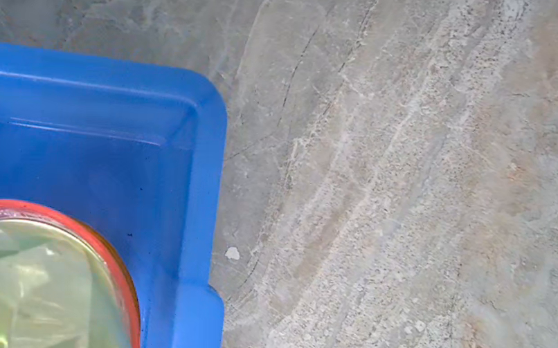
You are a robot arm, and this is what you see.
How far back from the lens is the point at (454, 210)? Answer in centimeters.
32.3 centimeters.
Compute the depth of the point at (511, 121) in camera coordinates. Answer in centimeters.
33.7 centimeters.
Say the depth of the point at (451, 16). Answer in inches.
12.9 inches.
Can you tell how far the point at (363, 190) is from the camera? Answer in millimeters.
305 millimeters.
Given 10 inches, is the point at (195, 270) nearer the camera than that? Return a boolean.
True
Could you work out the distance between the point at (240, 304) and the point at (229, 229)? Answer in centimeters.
4.2 centimeters.
